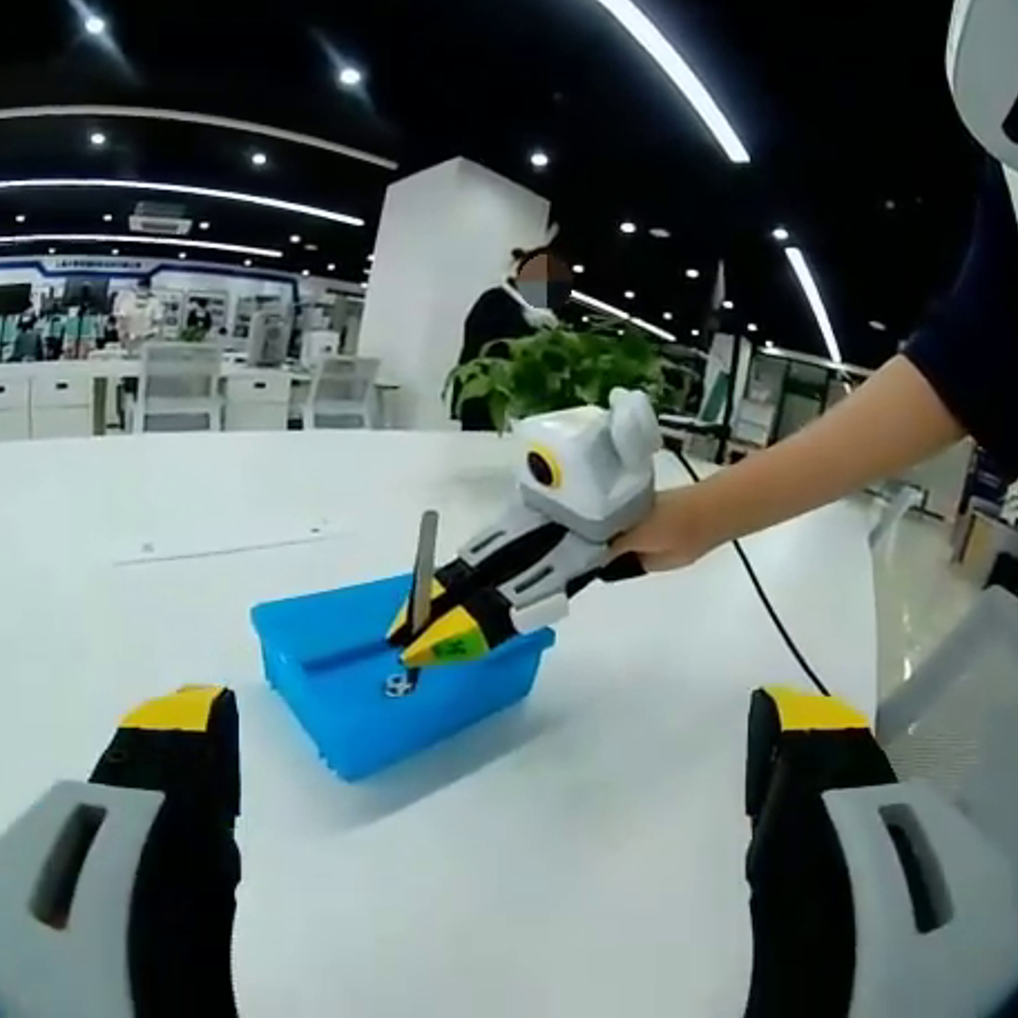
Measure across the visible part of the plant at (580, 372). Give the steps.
Physical size ≈ 40.4 cm
Endpoints: (447, 389), (669, 361)
Size in pixels = √((669 - 447)² + (389 - 361)²) = 224 px
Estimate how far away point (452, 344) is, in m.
3.326
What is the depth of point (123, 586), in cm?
31.1
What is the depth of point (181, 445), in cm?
77.3
